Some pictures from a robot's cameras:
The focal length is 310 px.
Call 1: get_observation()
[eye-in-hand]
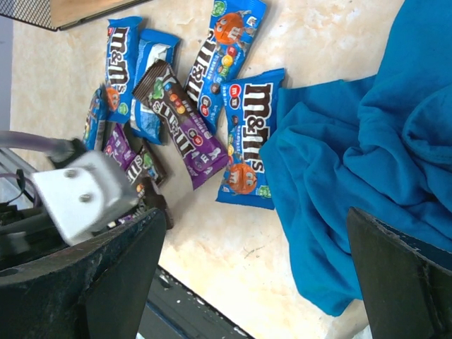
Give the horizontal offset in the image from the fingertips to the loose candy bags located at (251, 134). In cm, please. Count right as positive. -0.8
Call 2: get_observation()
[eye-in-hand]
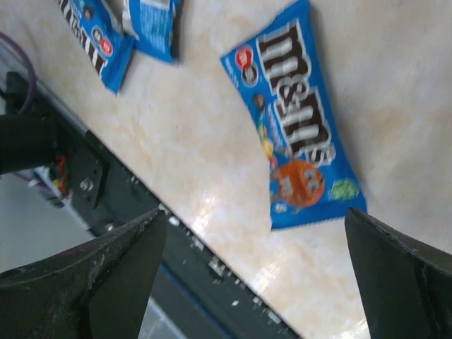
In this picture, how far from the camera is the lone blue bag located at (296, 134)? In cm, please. 18.0
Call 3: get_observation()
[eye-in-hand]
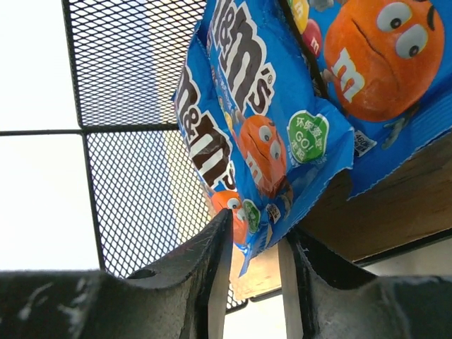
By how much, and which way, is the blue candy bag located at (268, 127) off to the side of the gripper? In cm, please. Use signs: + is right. +0.5
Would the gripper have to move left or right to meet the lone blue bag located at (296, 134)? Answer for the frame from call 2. right
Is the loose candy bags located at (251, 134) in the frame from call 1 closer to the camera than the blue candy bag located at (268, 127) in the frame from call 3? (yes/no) No
